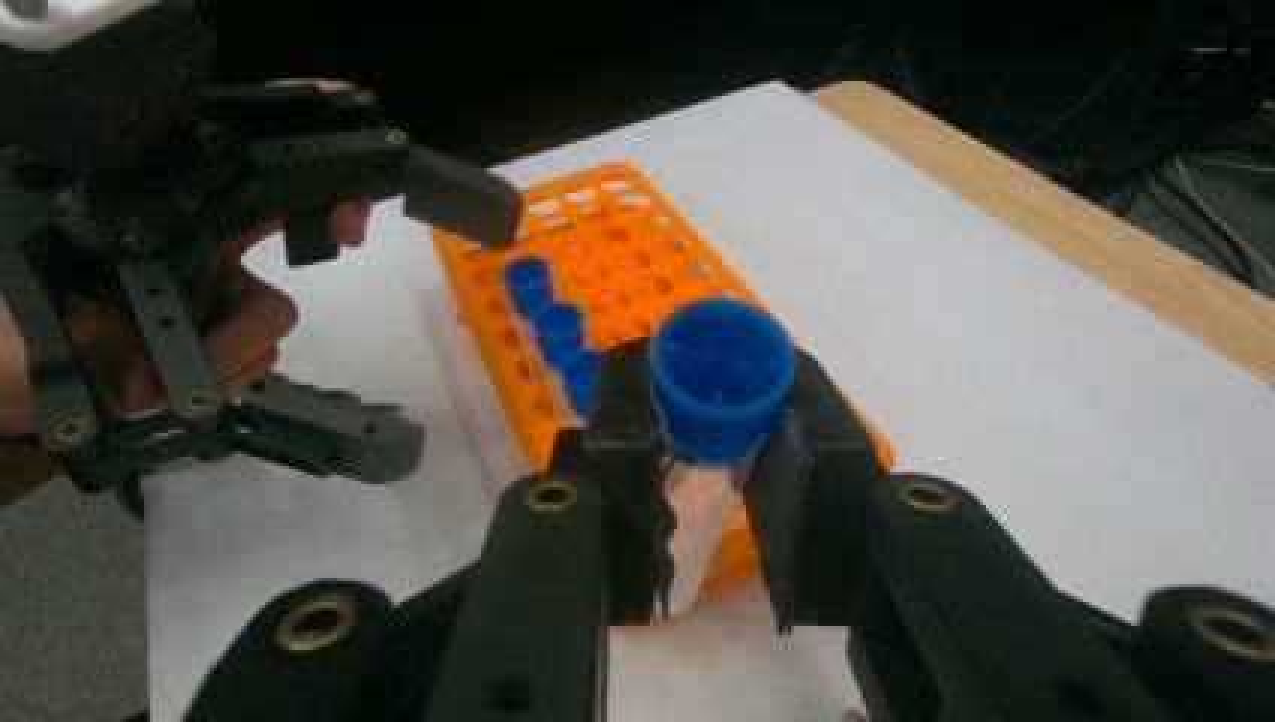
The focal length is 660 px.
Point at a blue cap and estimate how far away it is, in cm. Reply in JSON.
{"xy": [723, 356], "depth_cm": 8.6}
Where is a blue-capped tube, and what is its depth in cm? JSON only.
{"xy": [560, 317], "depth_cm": 20.4}
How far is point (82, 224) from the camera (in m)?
0.162
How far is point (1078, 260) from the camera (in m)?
0.419
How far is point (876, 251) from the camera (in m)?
0.402
